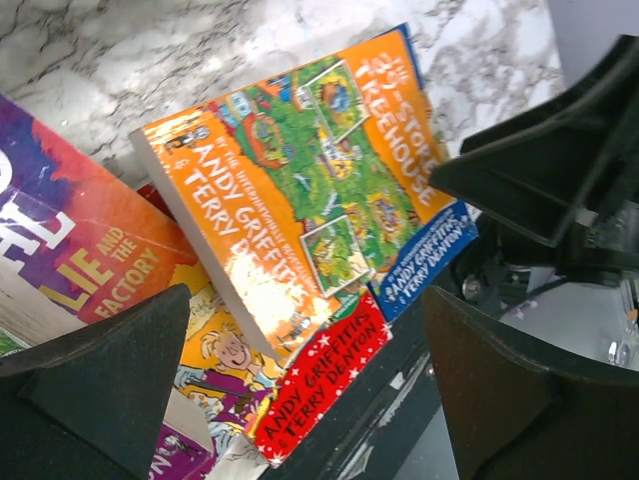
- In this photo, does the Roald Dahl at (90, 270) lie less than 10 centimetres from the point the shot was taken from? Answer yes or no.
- no
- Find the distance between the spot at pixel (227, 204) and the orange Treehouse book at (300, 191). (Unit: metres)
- approx. 0.045 metres
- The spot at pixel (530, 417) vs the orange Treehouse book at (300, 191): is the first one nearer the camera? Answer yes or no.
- yes
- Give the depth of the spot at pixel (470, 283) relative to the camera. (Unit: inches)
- approx. 16.4 inches
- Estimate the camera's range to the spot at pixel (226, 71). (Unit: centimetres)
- approx. 24.6 centimetres
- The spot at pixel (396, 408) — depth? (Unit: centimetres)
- approx. 36.1 centimetres
